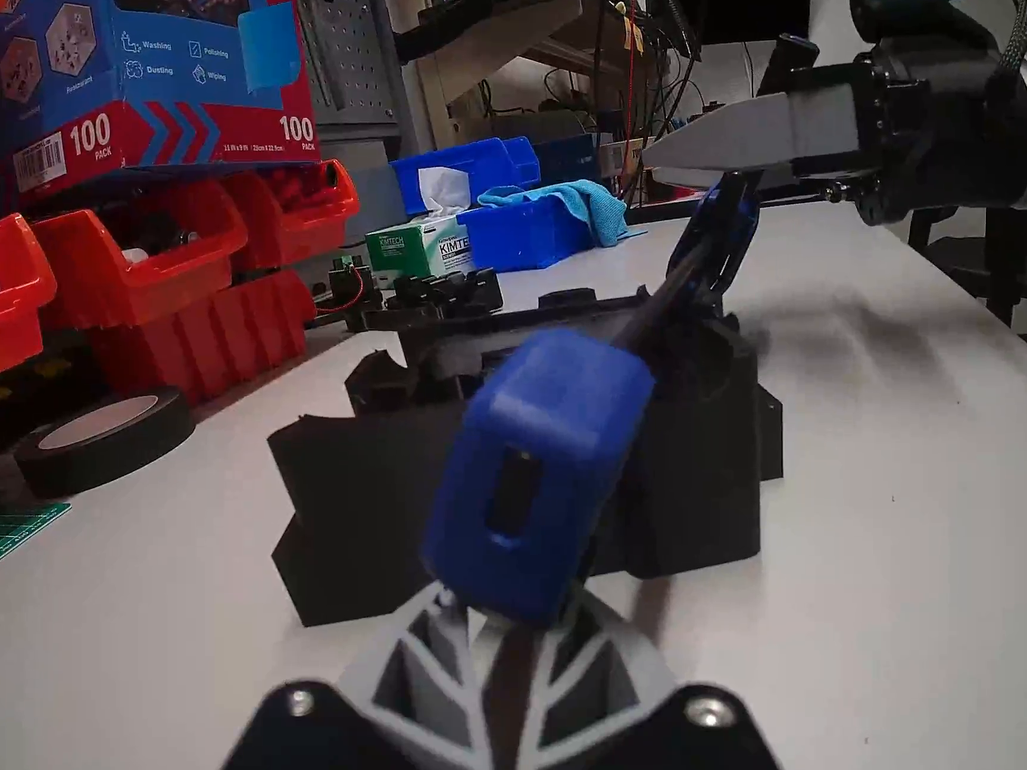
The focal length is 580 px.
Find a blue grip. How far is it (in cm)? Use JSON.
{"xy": [549, 429], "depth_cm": 8.6}
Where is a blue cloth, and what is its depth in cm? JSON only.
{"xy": [591, 203], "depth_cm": 69.5}
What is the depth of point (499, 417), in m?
0.087
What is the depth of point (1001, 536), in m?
0.139
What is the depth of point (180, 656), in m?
0.162
